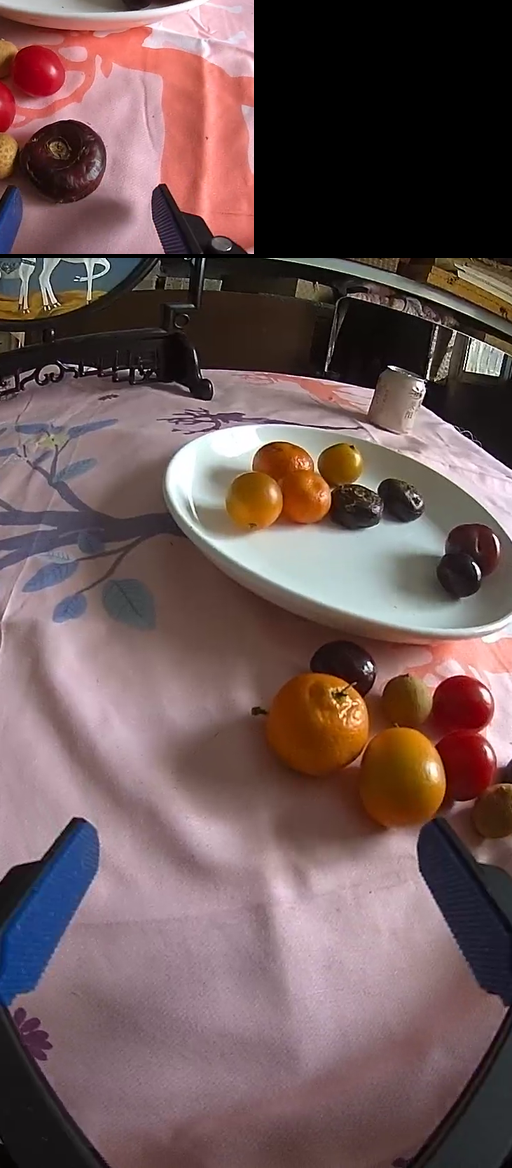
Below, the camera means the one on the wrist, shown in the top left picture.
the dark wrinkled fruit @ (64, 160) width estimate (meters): 0.04
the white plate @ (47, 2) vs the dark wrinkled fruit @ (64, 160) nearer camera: dark wrinkled fruit
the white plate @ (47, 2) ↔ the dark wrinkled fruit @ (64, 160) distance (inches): 6
